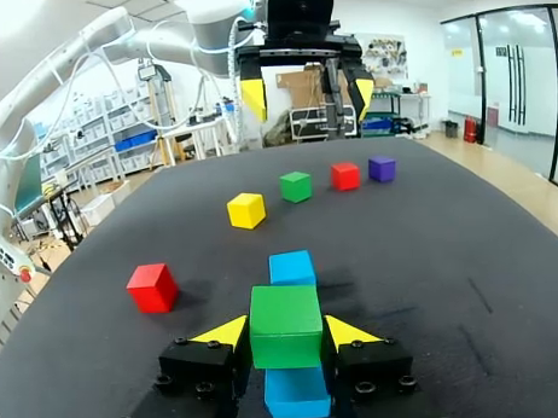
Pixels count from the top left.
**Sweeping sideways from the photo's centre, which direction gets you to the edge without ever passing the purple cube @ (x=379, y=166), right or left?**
Left

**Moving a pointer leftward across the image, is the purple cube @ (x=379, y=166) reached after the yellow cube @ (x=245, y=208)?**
No

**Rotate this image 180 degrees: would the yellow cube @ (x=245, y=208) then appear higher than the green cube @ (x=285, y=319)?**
No

